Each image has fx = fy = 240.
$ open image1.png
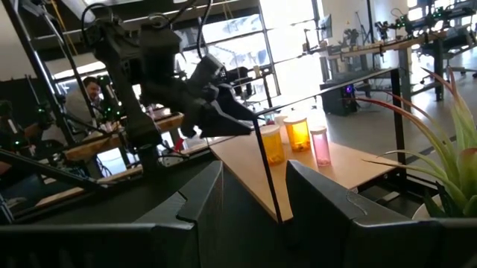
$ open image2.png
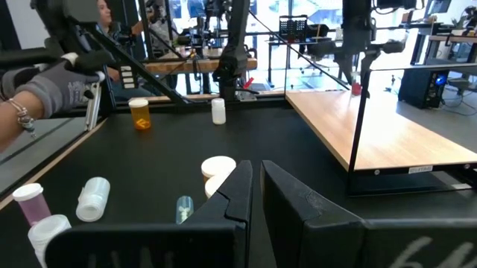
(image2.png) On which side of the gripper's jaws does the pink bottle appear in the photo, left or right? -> left
